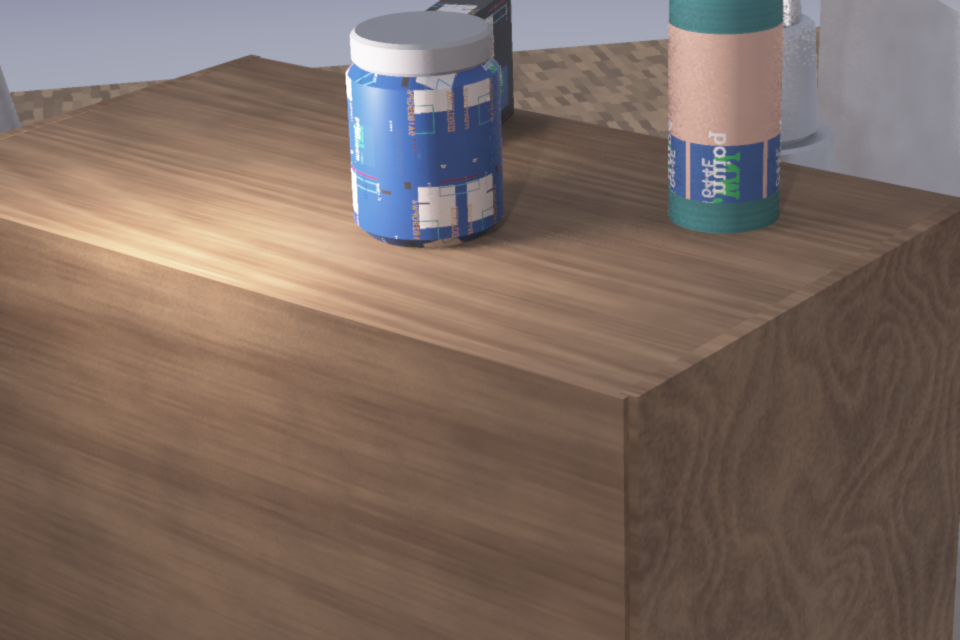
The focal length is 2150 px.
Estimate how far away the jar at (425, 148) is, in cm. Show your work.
Physical size ≈ 11.2 cm
Endpoints: (420, 11), (429, 247)
Size in the image = √((429 - 420)² + (247 - 11)²) = 236 px
Depth = focal length · physical size / size in the image = 2150 · 11.2 / 236 = 102.0 cm
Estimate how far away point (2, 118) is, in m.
1.509
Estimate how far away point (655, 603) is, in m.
0.881
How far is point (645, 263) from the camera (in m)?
0.973
